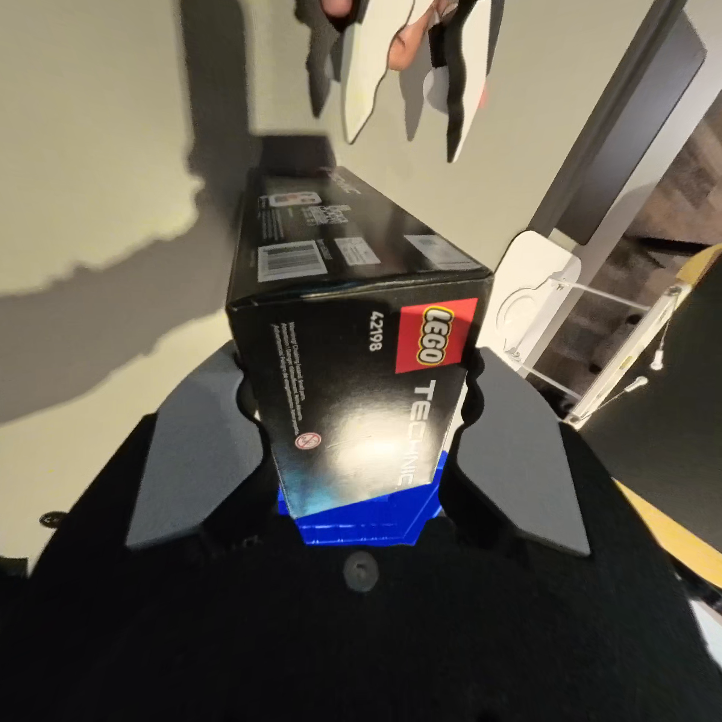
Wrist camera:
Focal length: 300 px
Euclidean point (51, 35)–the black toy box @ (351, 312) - 0.351 m
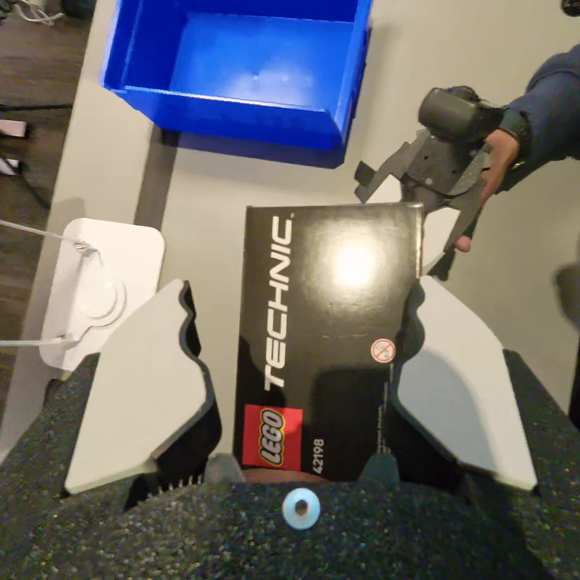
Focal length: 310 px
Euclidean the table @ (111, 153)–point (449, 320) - 0.561 m
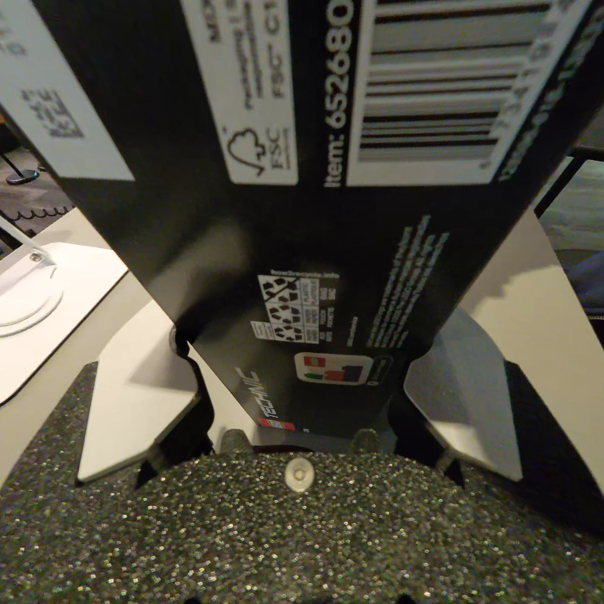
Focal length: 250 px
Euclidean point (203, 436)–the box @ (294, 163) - 0.075 m
